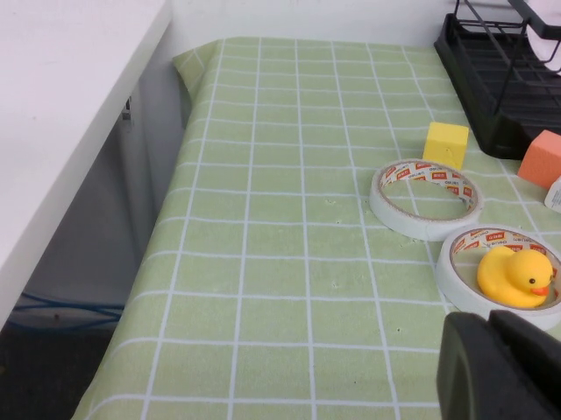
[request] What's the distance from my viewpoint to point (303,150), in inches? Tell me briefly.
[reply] From the lens, point (303,150) is about 20.4 in away.
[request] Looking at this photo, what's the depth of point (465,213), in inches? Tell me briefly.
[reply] Relative to the camera, point (465,213) sits at a depth of 16.7 in.
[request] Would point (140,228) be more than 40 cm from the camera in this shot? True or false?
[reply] True.
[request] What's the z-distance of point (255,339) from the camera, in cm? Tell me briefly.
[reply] The camera sees point (255,339) at a depth of 34.3 cm.
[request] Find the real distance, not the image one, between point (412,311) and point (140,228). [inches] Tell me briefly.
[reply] Taking depth into account, point (412,311) and point (140,228) are 24.6 in apart.
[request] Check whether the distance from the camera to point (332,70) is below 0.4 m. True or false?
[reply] False.
